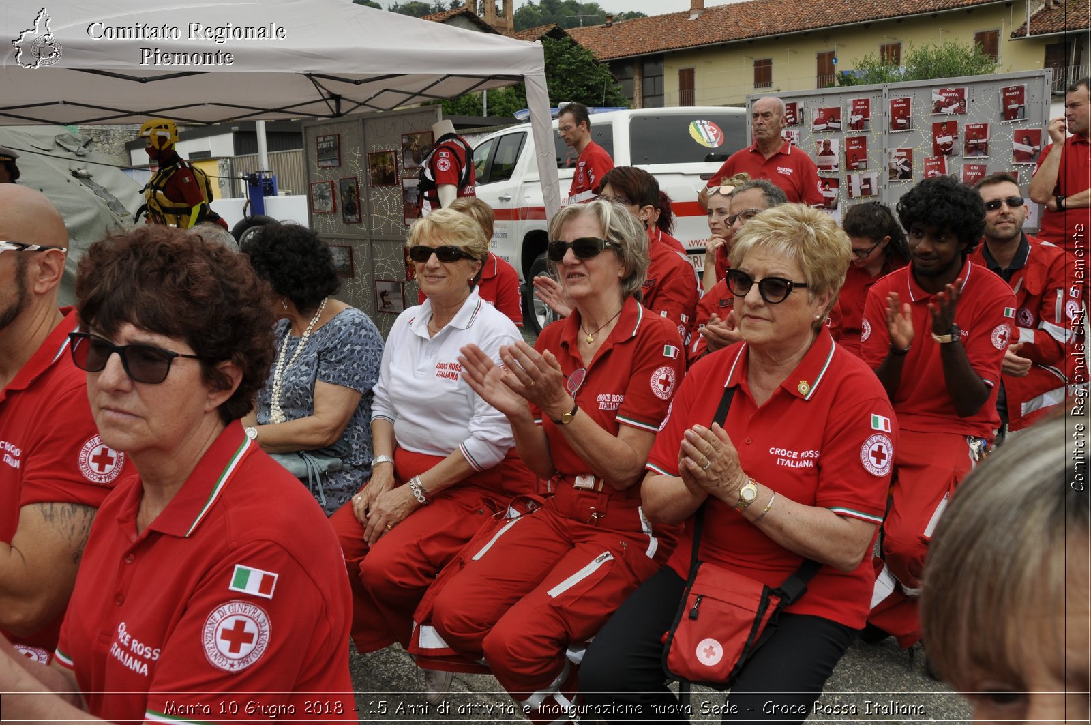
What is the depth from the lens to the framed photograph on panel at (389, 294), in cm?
813.3
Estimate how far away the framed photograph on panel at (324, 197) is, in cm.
897.7
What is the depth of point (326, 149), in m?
8.617
